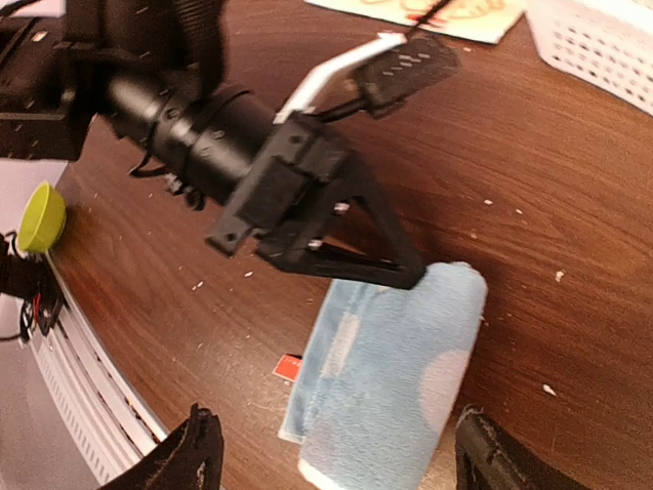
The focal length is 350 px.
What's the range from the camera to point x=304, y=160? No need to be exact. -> Estimated at 13 cm.
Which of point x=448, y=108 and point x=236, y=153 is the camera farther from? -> It would be point x=448, y=108.
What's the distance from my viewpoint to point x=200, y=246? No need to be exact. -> The depth is 30 cm.
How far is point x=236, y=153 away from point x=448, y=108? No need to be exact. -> My estimate is 18 cm.
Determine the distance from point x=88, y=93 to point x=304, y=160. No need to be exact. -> Approximately 12 cm.
